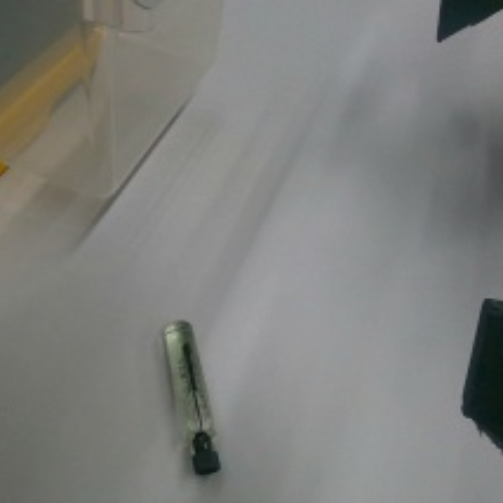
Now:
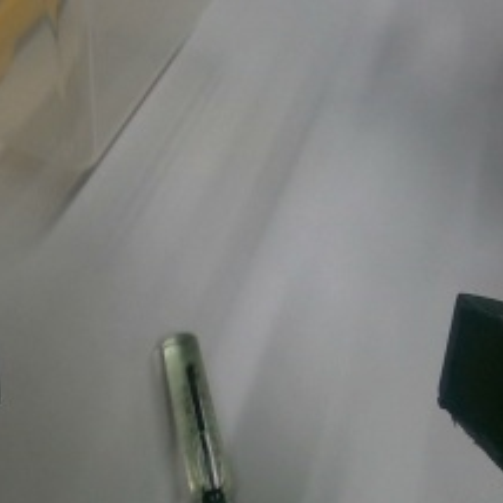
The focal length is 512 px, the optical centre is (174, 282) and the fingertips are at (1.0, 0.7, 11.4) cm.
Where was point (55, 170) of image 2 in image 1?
[83, 199]
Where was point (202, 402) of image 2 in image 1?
[195, 370]
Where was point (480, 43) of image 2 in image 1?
[433, 100]
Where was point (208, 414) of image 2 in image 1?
[199, 379]
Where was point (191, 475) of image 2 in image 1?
[186, 425]
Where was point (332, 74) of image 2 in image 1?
[309, 127]
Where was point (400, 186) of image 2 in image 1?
[362, 214]
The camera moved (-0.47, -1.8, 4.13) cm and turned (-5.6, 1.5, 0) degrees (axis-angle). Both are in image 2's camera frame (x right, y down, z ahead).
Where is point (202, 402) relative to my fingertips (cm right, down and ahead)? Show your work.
In image 1: (195, 370)
Lens distortion: small
With the camera's turn undone = (195, 370) rotated by (5.6, -1.5, 0) degrees = (181, 319)
Disparity in y = 319 - 402 = -83 px
Pixels from centre = 319 - 282 = 37 px
Depth = (focal length × move down - pixels from centre × move ahead) / disparity = (512 × (-1.8) - 37 × 4.13) / (-83) = (-921.6 - 152.81) / (-83) = -1074.41 / (-83) = 12.9 cm
Right of the camera = (x - centre x) × depth / focal length = (202 - 174) × 12.9 / 512 = 0.7 cm
Down from the camera = (y - centre y) × depth / focal length = (402 - 282) × 12.9 / 512 = 3.0 cm
From the fingertips = (right, down, depth) - fingertips = (0.7, 3.0, 12.9) - (1.0, 0.7, 11.4) = (-0.3, 2.3, 1.5) cm
Between the fingers? no
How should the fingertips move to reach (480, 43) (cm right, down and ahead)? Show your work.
In image 1: (433, 100)
Lens distortion: small
With the camera's turn undone = (433, 100) rotated by (5.6, -1.5, 0) degrees = (426, 44)
Disparity in x = 426 - 480 = -54 px
Pixels from centre = 426 - 174 = 252 px
Depth = (focal length × move right - pixels from centre × move ahead) / disparity = (512 × (-0.47) - 252 × 4.13) / (-54) = (-240.64 - 1040.76) / (-54) = -1281.4 / (-54) = 23.7 cm
Right of the camera ≈ 14.4 cm
Down from the camera ≈ -11.2 cm
From the fingertips = (right, down, depth) - fingertips = (14.4, -11.2, 23.7) - (1.0, 0.7, 11.4) = (13.4, -11.9, 12.3) cm
Between the fingers? no
